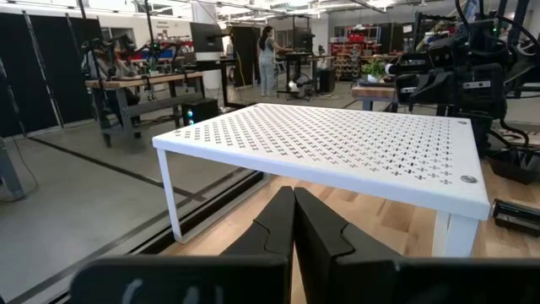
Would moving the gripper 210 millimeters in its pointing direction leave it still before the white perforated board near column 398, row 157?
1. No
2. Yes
1

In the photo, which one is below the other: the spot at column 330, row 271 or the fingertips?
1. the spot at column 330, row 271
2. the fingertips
1

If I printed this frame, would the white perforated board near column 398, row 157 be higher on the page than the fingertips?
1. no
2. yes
2

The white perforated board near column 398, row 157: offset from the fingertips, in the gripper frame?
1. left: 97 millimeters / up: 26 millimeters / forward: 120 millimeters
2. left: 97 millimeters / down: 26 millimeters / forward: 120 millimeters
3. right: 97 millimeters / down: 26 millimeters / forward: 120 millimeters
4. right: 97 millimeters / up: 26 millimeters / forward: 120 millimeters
3

